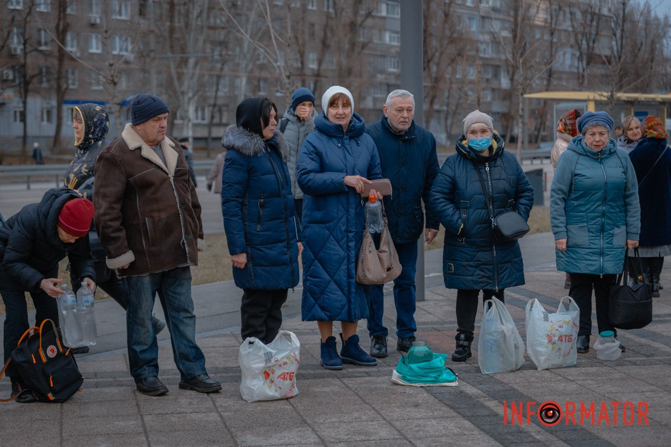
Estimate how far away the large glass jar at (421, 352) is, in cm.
597.7
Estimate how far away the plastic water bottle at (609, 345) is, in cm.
661.7
